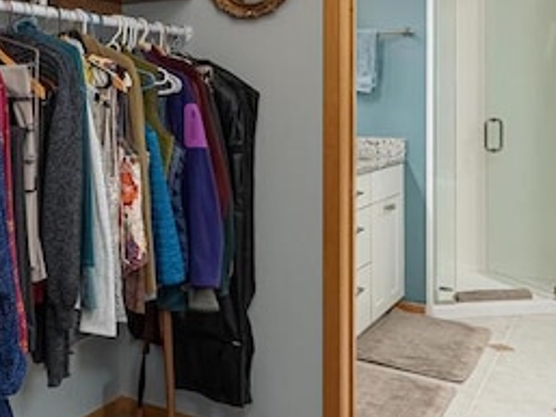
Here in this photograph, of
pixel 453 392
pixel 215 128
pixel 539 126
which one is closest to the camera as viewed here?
pixel 215 128

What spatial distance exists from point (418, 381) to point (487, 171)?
6.53 feet

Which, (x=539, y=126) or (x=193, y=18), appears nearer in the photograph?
(x=193, y=18)

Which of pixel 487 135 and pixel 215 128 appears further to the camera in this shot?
pixel 487 135

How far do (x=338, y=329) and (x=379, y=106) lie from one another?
2.42 m

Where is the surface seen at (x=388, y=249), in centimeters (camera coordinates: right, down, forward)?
(59, 21, 429)

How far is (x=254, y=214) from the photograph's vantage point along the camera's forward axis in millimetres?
2566

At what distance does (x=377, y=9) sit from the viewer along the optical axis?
4.55 m

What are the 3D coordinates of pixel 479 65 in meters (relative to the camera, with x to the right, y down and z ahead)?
(1.30, -0.97, 4.96)

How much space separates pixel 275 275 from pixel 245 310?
0.17 m

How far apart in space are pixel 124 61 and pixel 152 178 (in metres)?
0.37

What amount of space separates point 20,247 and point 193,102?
834 mm

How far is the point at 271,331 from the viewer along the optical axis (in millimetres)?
2617

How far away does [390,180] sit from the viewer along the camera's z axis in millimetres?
4273

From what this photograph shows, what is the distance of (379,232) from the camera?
162 inches

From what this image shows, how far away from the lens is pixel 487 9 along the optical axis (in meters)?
4.90

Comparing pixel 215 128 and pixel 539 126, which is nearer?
pixel 215 128

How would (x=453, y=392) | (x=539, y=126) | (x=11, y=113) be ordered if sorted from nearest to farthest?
(x=11, y=113) → (x=453, y=392) → (x=539, y=126)

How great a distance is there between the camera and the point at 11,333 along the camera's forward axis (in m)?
1.50

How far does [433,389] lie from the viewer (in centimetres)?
347

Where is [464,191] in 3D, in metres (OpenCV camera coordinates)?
(1.18, -0.15, 5.04)

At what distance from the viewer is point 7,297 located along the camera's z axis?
4.85 feet

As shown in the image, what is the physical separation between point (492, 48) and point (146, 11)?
3003 mm
